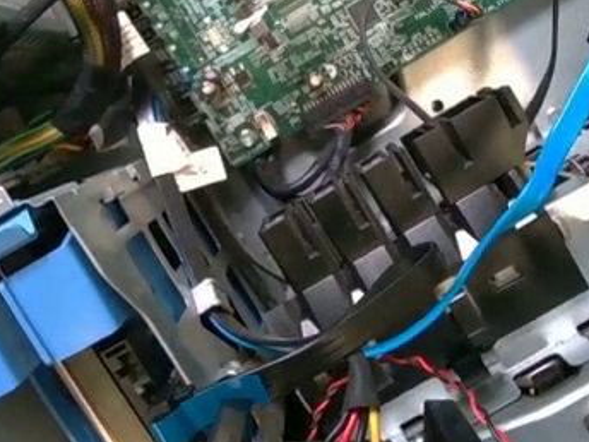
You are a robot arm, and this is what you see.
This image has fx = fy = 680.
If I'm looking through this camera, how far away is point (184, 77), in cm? 29.4
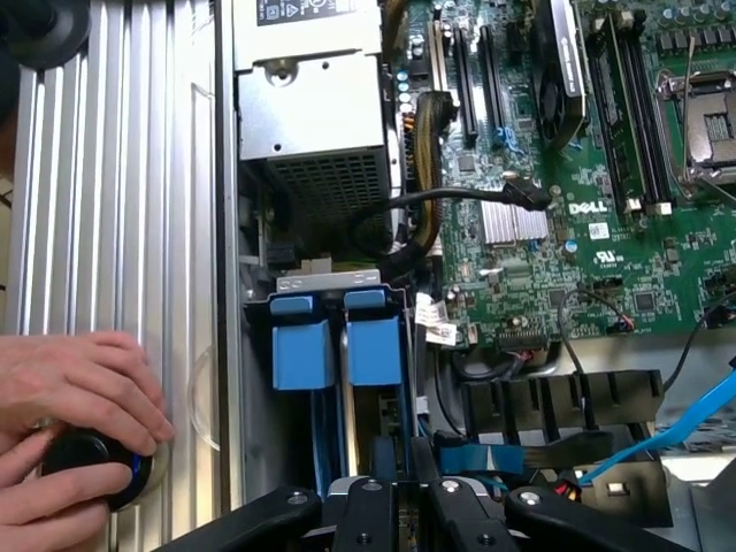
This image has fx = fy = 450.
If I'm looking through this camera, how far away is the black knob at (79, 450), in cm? 29.6
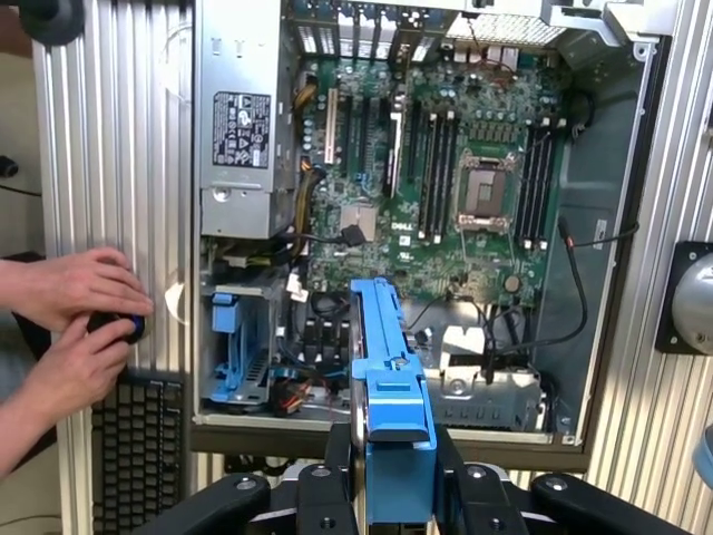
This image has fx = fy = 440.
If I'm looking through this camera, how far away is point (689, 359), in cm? 62.6
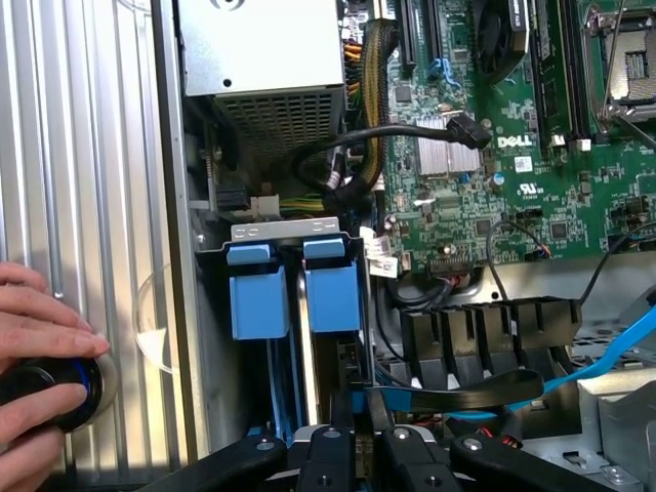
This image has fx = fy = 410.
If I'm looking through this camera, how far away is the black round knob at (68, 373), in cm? 28.1
